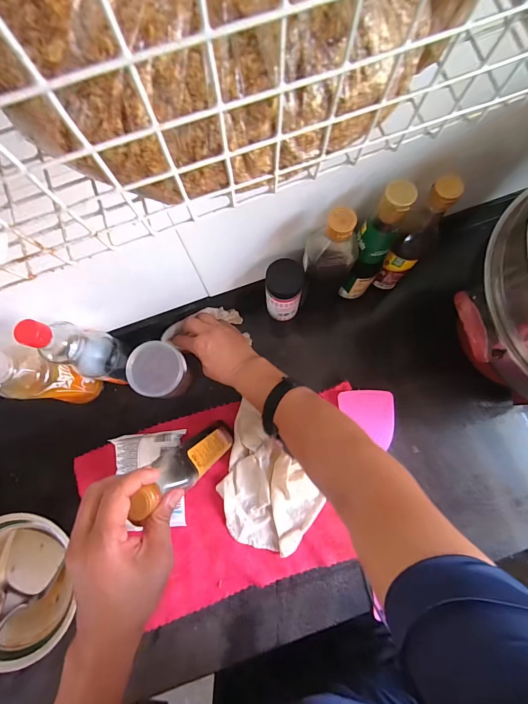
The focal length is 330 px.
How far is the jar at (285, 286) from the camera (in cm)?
51.5
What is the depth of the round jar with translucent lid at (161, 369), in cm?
53.5
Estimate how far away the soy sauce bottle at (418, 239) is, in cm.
46.2
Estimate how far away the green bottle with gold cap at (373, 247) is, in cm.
45.4
